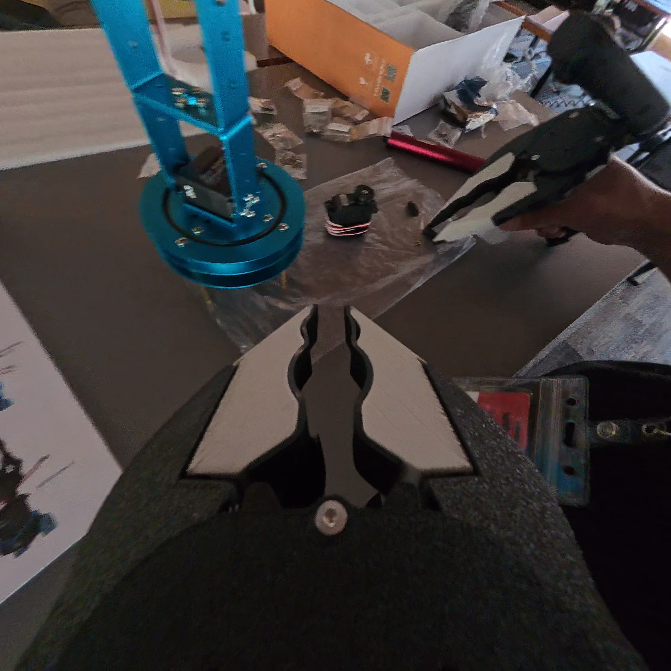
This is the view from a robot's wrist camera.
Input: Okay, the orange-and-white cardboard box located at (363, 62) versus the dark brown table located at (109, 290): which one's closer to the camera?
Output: the dark brown table
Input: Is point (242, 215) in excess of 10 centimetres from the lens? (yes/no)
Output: yes
